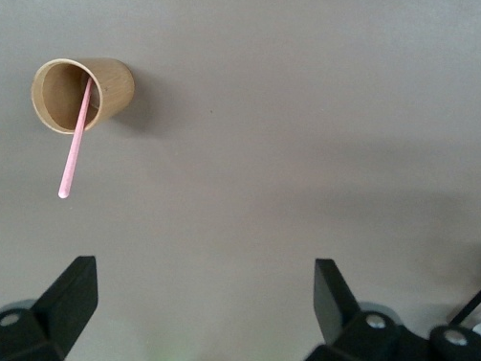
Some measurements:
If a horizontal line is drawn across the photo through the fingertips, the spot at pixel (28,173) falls above it.
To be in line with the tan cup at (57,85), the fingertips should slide 20 centimetres to the left.
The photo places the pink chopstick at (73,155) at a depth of 38 centimetres.
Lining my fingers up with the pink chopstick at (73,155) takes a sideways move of 15 centimetres to the left.
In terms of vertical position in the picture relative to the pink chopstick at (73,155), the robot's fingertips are further down.
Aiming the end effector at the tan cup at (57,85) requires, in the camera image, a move up.
